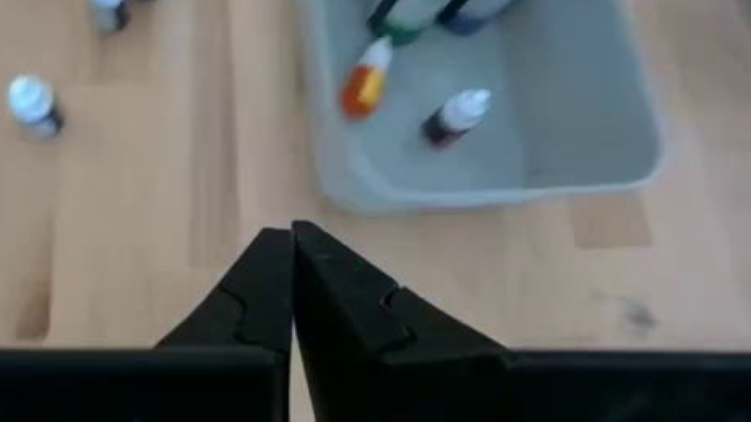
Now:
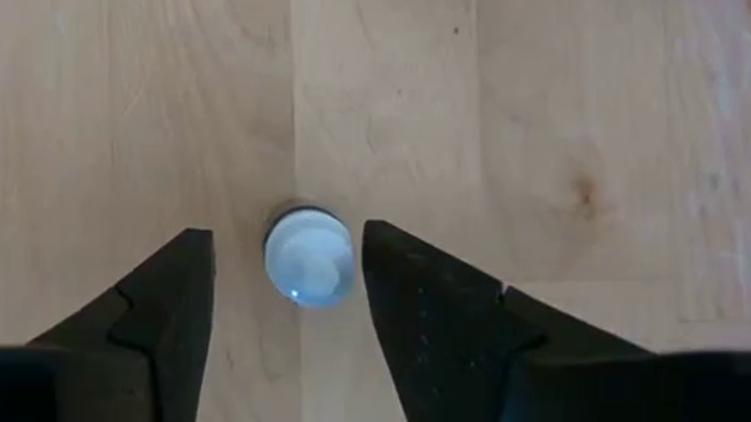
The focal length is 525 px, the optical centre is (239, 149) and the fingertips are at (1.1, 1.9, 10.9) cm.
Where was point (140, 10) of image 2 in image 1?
[167, 280]
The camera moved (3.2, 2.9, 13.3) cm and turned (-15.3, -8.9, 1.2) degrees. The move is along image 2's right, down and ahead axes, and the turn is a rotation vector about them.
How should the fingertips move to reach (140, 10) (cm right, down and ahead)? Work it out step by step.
In image 1: (167, 280)
Lens distortion: small
Corrected for the turn = (167, 280) rotated by (15.3, 8.9, -1.2) degrees = (252, 137)
Shift in y = 137 − 10 = 127 px
Pixels from centre = 137 − 149 = -12 px
Depth = (focal length × move down − pixels from centre × move ahead) ÷ shift = (525 × 2.9 − (-12) × 13.3) ÷ 127 = (1522.5 − (-159.6)) ÷ 127 = 1682.1 ÷ 127 = 13.2 cm
Right of the camera = (x − centre x) × depth ÷ focal length = (140 − 239) × 13.2 ÷ 525 = -2.5 cm
Down from the camera = (y − centre y) × depth ÷ focal length = (10 − 149) × 13.2 ÷ 525 = -3.5 cm
Offset = (right, down, depth) − fingertips = (-2.5, -3.5, 13.2) − (1.1, 1.9, 10.9) = (-3.6, -5.4, 2.3) cm
Between the fingers? no
